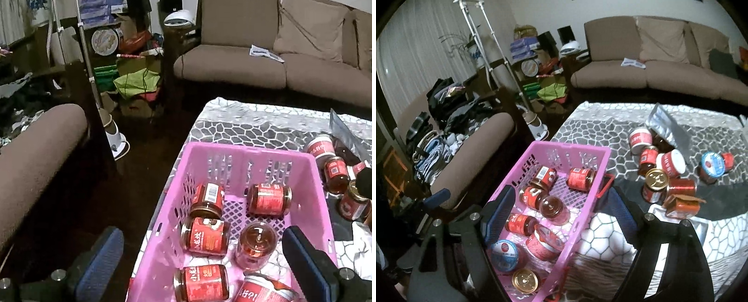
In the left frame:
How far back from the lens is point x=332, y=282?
It's about 2.3 in away.
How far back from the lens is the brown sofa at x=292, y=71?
It's about 40.2 in away.
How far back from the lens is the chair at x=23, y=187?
It's about 19.4 in away.
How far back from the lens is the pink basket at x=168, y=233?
It's about 9.1 in away.
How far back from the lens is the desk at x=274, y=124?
It's about 21.7 in away.
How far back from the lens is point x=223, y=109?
It's about 24.7 in away.
